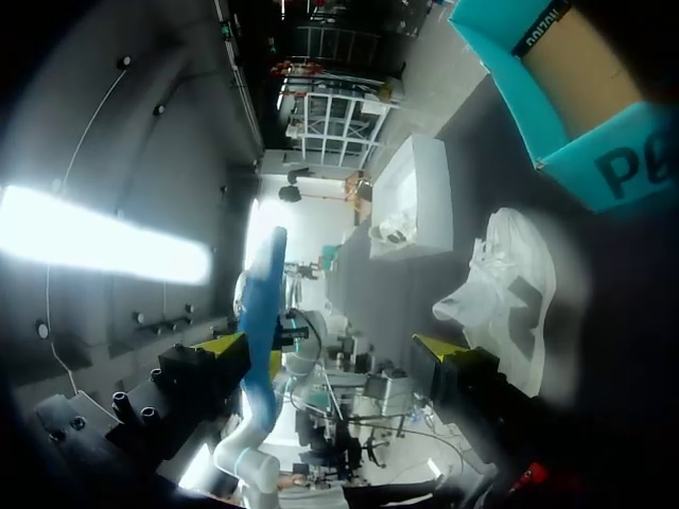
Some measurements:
(1) Quick one: depth of pixel (405, 232)?
Solution: 59 centimetres.
(2) Tell me if pixel (166, 244) is nearer to the camera than 200 centimetres. (Y/N)
Solution: N.
(3) Quick one: depth of pixel (383, 410)?
Solution: 170 centimetres.
(4) Pixel (349, 378) and pixel (328, 259): which is further from the camera?
Solution: Pixel (328, 259).
(5) What's the range from the camera to pixel (193, 321)?
Solution: 341 centimetres.
(6) Give me the depth of pixel (398, 420).
Solution: 192 centimetres.
